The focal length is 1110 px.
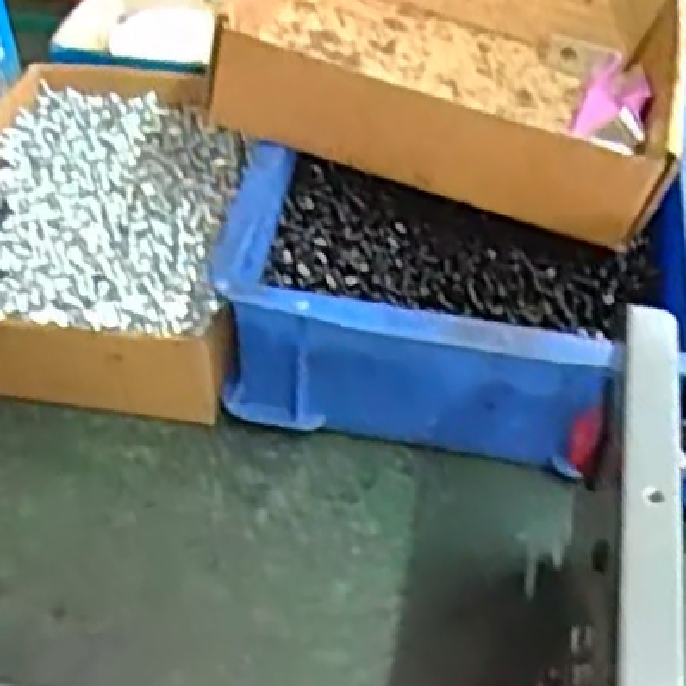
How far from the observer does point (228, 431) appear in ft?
1.70

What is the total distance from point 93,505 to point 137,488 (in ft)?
0.07

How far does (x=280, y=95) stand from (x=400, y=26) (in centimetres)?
16.5

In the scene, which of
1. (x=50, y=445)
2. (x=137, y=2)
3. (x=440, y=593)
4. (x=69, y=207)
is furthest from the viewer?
(x=137, y=2)

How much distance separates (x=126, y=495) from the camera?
491mm

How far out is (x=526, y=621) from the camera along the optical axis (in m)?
0.45

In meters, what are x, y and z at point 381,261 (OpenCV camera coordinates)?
(0.019, -0.040, 0.545)

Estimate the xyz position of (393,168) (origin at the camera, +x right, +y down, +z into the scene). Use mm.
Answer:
(23, -80, 514)

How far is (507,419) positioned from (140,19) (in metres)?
0.42

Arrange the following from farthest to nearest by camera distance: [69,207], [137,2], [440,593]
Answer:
[137,2], [69,207], [440,593]

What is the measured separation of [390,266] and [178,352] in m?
0.12

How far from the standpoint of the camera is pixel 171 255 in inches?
22.02

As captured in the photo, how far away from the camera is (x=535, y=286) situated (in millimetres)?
538

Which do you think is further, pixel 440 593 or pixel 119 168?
pixel 119 168

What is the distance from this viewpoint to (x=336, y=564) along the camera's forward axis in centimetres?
46.7

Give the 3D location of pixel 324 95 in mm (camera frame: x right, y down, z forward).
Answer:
(-8, -109, 491)

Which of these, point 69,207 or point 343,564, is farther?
point 69,207

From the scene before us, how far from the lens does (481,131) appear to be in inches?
18.97

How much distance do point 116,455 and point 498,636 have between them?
189 millimetres

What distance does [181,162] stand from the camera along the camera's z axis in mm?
620

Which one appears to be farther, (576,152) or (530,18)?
(530,18)

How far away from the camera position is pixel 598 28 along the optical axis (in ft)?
2.15

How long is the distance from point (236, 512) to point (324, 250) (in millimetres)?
135
